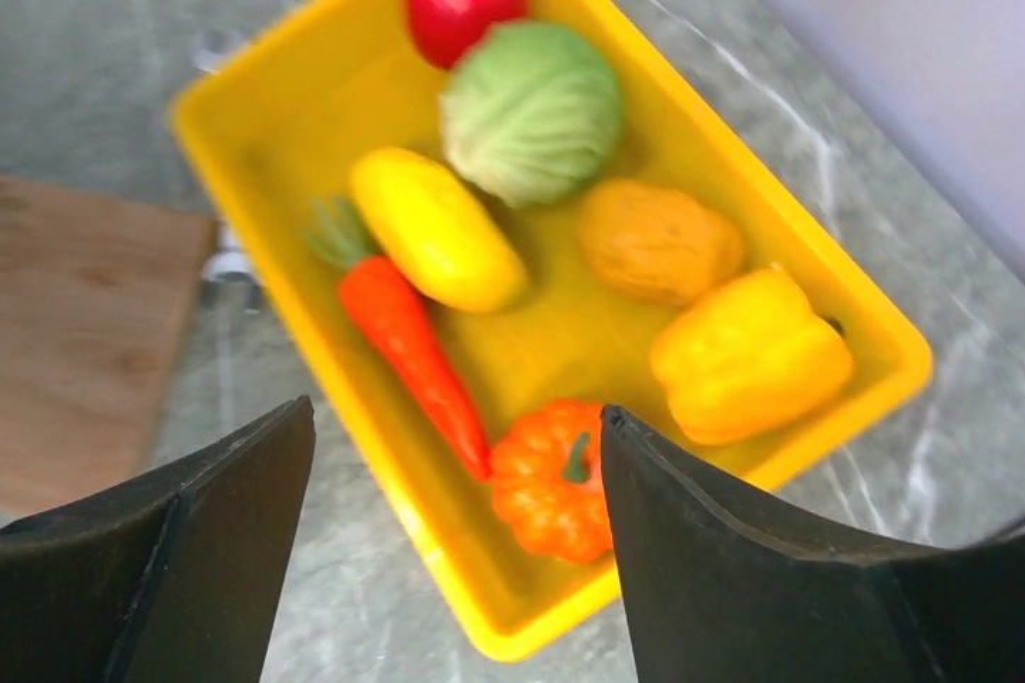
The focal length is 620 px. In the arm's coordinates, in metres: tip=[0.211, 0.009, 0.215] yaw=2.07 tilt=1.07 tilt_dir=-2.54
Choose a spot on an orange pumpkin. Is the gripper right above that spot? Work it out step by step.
Orange pumpkin: pixel (547, 487)
Where the gripper would land: (533, 438)
Error right in the image ≈ 0.007 m
Error up in the image ≈ -0.023 m
Image right, in the arm's axes = (cos(yaw), sin(yaw)) = (cos(2.07), sin(2.07)) = (-0.479, 0.878)
Image up, in the arm's axes = (-sin(yaw), cos(yaw)) = (-0.878, -0.479)
Move = error right × image right + error up × image up = 0.007 × (-0.479, 0.878) + (-0.023) × (-0.878, -0.479) = (0.017, 0.017) m
Goal = tip + move = (0.211, 0.009) + (0.017, 0.017) = (0.228, 0.026) m
Distance to move = √(0.017² + 0.017²) = 0.024 m
Lined up (within 0.02 m)? 0.024 ≥ 0.02, so no
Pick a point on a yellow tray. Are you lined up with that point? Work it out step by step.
Yellow tray: pixel (321, 96)
Where the gripper would land: (533, 438)
Error right in the image ≈ -0.143 m
Error up in the image ≈ 0.231 m
Image right, in the arm's axes = (cos(yaw), sin(yaw)) = (cos(2.07), sin(2.07)) = (-0.479, 0.878)
Image up, in the arm's axes = (-sin(yaw), cos(yaw)) = (-0.878, -0.479)
Move = error right × image right + error up × image up = -0.143 × (-0.479, 0.878) + 0.231 × (-0.878, -0.479) = (-0.134, -0.236) m
Goal = tip + move = (0.211, 0.009) + (-0.134, -0.236) = (0.077, -0.227) m
Distance to move = √((-0.134)² + (-0.236)²) = 0.271 m
Lined up (within 0.02 m)? 0.271 ≥ 0.02, so no
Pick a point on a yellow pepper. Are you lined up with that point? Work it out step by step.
Yellow pepper: pixel (752, 363)
Where the gripper would land: (533, 438)
Error right in the image ≈ 0.103 m
Error up in the image ≈ 0.032 m
Image right, in the arm's axes = (cos(yaw), sin(yaw)) = (cos(2.07), sin(2.07)) = (-0.479, 0.878)
Image up, in the arm's axes = (-sin(yaw), cos(yaw)) = (-0.878, -0.479)
Move = error right × image right + error up × image up = 0.103 × (-0.479, 0.878) + 0.032 × (-0.878, -0.479) = (-0.077, 0.075) m
Goal = tip + move = (0.211, 0.009) + (-0.077, 0.075) = (0.134, 0.084) m
Distance to move = √((-0.077)² + 0.075²) = 0.107 m
Lined up (within 0.02 m)? 0.107 ≥ 0.02, so no
